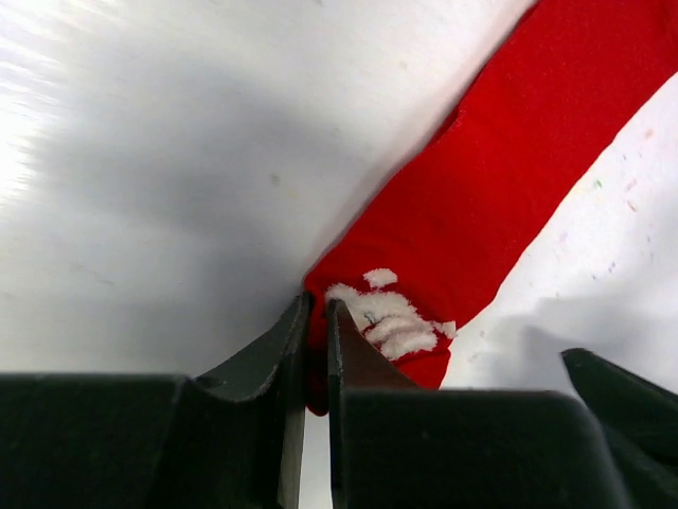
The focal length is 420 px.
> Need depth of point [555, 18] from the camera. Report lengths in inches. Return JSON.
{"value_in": 6.0}
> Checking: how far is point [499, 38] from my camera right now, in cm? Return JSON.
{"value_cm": 14.7}
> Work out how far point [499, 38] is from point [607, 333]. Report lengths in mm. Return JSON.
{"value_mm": 233}
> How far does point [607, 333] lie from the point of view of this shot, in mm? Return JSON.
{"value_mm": 287}
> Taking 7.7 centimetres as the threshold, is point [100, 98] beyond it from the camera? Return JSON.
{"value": true}
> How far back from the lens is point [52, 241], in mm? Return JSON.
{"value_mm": 110}
